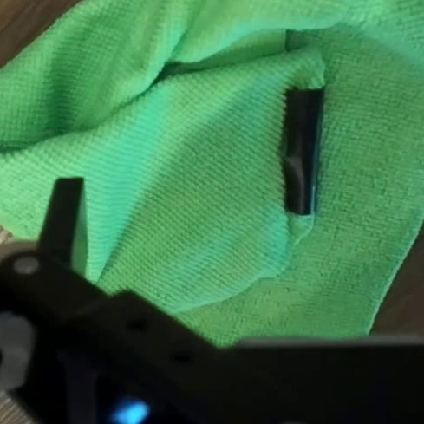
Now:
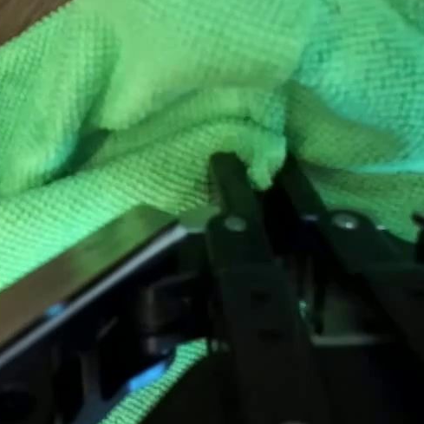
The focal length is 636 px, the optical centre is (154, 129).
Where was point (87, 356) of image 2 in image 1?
on the gripper
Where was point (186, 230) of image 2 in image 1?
moved
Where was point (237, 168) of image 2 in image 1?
moved
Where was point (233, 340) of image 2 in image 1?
on the gripper
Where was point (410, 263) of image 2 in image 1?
on the gripper
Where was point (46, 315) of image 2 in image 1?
on the gripper
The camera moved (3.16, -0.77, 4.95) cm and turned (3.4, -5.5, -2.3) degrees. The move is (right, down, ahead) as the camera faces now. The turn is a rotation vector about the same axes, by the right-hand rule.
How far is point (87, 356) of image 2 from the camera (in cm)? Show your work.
Match in image 1: it moves with the camera, so can't triangulate
Depth by eye ≈ 10.0 cm
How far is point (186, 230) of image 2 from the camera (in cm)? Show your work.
Match in image 1: it moved, so can't triangulate
Depth by eye ≈ 12.5 cm
